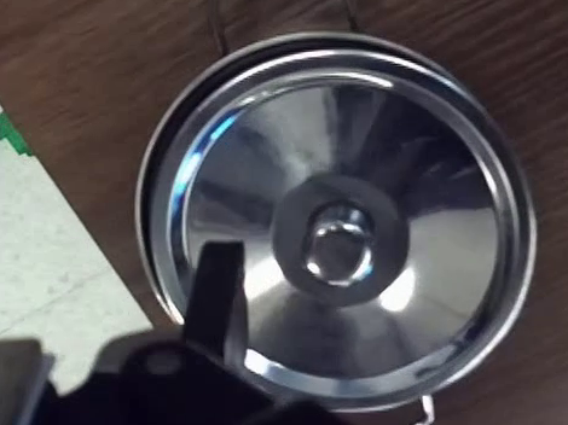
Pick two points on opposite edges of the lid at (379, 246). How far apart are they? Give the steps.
Actual size ≈ 9.9 cm
Edge pixels: (182, 97), (500, 338)
Apparent size = √((500 − 182)² + (338 − 97)²) = 399 px
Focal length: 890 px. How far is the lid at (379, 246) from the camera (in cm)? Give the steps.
Depth = focal length × actual size ÷ apparent size = 890 × 9.9 ÷ 399 = 22.1 cm
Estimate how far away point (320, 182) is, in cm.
21.3
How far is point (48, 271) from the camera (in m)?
1.021
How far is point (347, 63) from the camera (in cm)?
20.6
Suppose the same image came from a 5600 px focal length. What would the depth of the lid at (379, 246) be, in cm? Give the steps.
Depth = focal length × actual size ÷ apparent size = 5600 × 9.9 ÷ 399 = 138.9 cm
